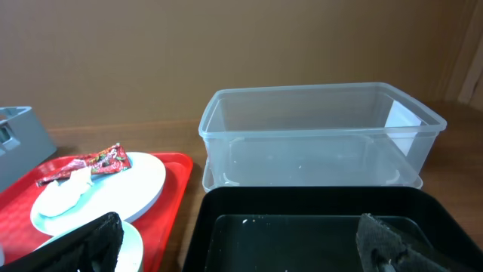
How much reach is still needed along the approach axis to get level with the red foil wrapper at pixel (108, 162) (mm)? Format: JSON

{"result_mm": 292}

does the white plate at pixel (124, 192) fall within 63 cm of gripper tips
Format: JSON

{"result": true}

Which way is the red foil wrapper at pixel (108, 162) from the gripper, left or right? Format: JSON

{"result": "left"}

